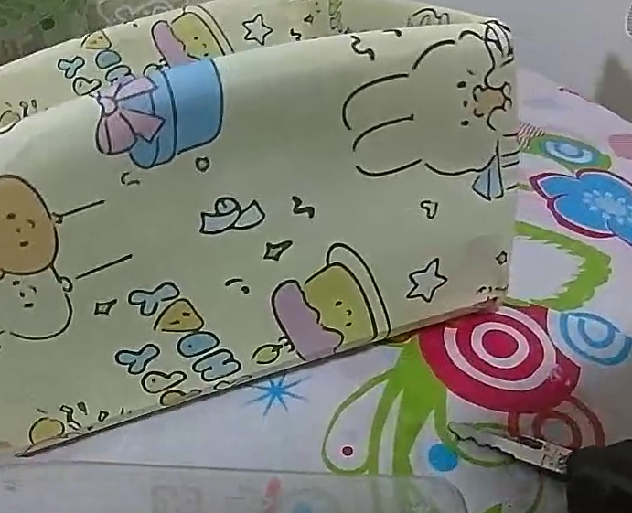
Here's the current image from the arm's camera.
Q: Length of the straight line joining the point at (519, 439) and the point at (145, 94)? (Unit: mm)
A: 127 mm
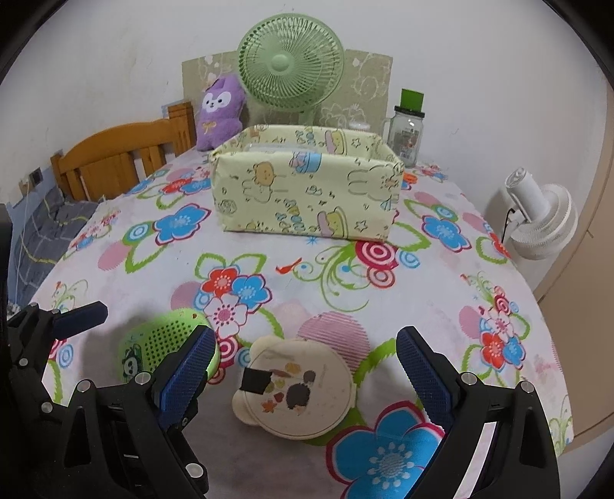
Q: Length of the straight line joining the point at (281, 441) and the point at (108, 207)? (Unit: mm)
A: 491 mm
